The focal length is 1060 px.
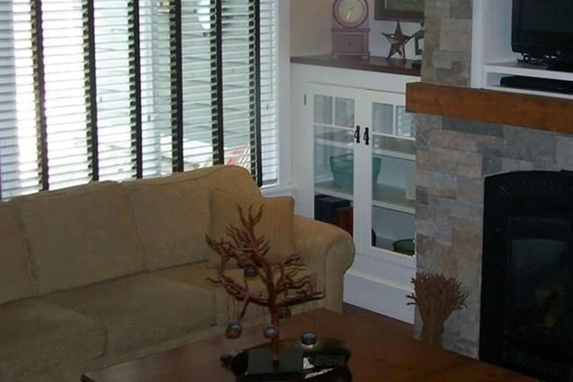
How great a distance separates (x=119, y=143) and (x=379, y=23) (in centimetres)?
164

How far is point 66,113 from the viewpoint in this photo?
5.24 metres

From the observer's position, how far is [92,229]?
4.93 meters

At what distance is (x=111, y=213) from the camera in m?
5.02

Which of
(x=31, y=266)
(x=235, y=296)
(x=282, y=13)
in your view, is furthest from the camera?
(x=282, y=13)

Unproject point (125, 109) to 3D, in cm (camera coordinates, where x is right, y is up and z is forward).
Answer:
(-82, 42, 548)

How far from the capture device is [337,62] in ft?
19.0

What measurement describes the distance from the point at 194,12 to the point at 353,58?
2.98ft

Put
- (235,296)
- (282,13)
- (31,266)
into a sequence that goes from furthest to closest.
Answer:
(282,13), (31,266), (235,296)

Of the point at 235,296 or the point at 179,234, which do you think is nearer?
the point at 235,296

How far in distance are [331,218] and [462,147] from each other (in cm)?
133

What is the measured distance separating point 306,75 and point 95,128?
1301 millimetres

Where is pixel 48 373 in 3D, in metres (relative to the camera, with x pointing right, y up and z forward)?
(-0.93, -0.71, 4.23)

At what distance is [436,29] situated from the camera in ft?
16.2

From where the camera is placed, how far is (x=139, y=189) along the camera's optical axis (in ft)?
17.1

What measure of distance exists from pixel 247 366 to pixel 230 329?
179mm

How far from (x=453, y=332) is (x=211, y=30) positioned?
210 cm

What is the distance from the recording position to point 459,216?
5.00 metres

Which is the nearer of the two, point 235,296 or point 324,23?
point 235,296

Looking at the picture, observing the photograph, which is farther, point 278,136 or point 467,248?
point 278,136

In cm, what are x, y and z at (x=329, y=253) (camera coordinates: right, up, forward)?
(21, -30, 512)

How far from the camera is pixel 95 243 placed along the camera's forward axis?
4.93 m

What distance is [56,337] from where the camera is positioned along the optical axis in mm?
4238
